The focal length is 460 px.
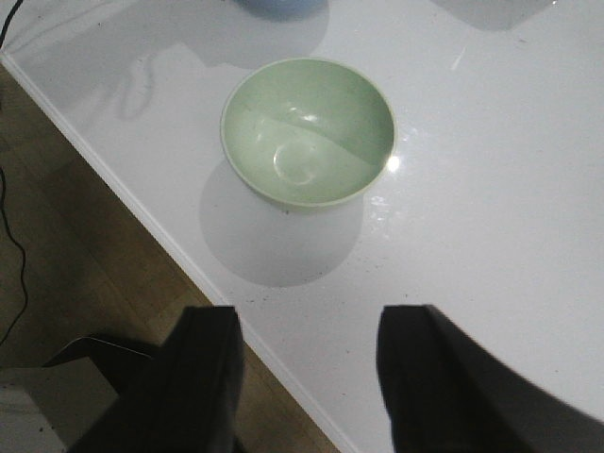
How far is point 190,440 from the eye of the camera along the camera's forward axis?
0.233ft

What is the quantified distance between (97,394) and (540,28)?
2.738ft

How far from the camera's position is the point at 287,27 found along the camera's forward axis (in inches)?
18.56

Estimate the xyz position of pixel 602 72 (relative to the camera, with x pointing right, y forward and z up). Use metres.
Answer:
(0.304, 0.469, 0.144)

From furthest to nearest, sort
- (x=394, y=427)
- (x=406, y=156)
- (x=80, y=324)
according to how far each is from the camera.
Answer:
(x=80, y=324)
(x=406, y=156)
(x=394, y=427)

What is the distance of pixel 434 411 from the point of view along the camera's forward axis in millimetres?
78

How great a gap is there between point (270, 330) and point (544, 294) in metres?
0.217

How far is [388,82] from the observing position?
44.9 centimetres

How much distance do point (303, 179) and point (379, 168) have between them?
7.9cm

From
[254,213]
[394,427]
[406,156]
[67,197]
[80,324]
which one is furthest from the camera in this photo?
[67,197]

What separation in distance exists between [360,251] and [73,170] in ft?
3.558

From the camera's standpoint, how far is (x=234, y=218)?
15.08 inches

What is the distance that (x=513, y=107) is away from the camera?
445 mm

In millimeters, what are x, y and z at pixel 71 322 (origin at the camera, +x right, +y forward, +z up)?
(-523, 1077, -245)

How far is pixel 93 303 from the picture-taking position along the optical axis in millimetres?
1098

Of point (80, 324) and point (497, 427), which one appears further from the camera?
point (80, 324)

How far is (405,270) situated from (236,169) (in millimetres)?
156

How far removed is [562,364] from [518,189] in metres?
0.147

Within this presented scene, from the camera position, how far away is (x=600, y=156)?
42.7cm

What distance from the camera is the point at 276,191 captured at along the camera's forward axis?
1.279 ft

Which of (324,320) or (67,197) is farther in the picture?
(67,197)

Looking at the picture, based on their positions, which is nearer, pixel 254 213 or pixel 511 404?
pixel 511 404

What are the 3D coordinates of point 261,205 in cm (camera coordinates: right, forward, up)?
(-3.1, 38.9, 0.9)
